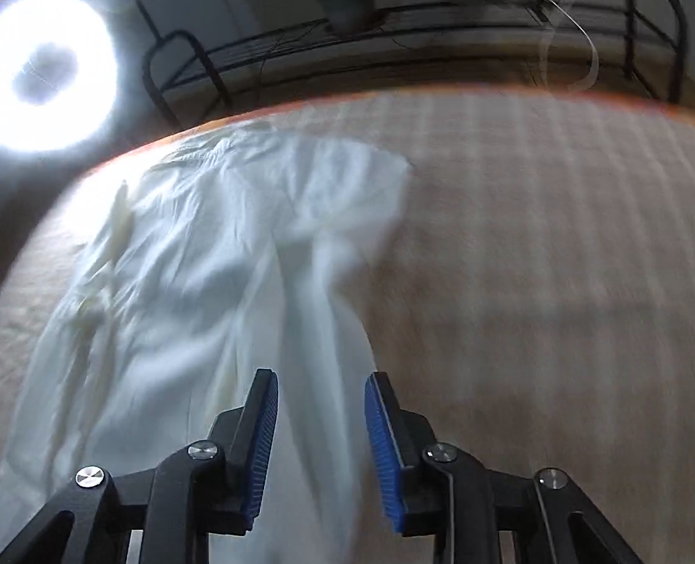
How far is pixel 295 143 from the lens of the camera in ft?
1.215

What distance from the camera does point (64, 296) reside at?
0.388 m

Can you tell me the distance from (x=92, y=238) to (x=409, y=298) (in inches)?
16.59

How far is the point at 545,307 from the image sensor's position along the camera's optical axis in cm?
21.5

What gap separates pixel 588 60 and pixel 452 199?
47.82 inches

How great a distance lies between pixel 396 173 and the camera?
0.989 ft

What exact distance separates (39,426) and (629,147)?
2.002 ft

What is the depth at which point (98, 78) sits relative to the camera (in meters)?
0.493

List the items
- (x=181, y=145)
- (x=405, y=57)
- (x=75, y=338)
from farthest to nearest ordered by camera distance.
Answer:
1. (x=405, y=57)
2. (x=181, y=145)
3. (x=75, y=338)

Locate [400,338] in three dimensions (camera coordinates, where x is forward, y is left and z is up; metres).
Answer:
(0.229, -0.032, -0.034)

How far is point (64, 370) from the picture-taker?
0.283 metres

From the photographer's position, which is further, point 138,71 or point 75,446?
point 138,71

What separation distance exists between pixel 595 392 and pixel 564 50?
4.294ft

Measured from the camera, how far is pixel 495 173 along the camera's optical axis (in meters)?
0.290

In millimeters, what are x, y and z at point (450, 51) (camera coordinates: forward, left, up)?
(1135, -375, 803)

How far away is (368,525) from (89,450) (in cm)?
22.3

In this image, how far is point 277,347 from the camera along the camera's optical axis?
229 mm

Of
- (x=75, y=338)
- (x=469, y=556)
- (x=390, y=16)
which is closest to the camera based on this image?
(x=469, y=556)

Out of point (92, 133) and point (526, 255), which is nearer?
point (526, 255)

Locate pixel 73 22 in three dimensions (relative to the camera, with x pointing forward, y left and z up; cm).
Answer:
(39.7, 43.9, 43.3)

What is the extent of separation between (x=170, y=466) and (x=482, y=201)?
270 mm

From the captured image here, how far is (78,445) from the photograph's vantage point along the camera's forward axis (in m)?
0.235

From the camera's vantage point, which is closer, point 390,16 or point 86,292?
point 86,292
